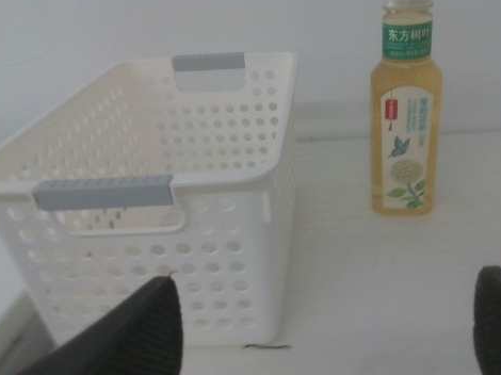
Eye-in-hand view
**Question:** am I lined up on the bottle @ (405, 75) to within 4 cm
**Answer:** No

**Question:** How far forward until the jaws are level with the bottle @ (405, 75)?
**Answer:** 30.1 cm or so.

